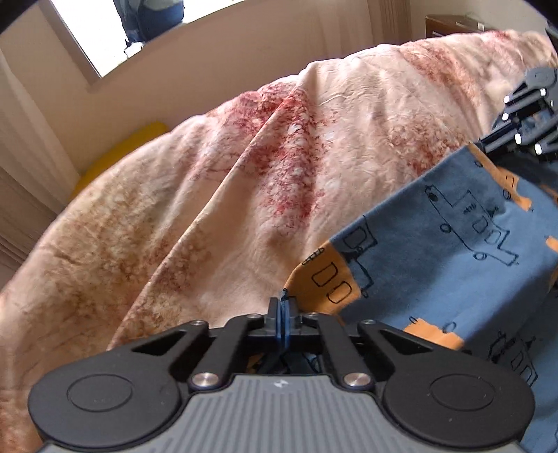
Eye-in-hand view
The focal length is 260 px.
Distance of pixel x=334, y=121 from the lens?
I'd say 22.1cm.

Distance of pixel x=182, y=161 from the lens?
I'd say 22.6cm.

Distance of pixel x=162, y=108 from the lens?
I'd say 113.7cm.

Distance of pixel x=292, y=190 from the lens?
I'd say 19.1cm.

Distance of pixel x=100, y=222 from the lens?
I'd say 19.4cm.

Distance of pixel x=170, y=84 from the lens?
I'd say 106.5cm.

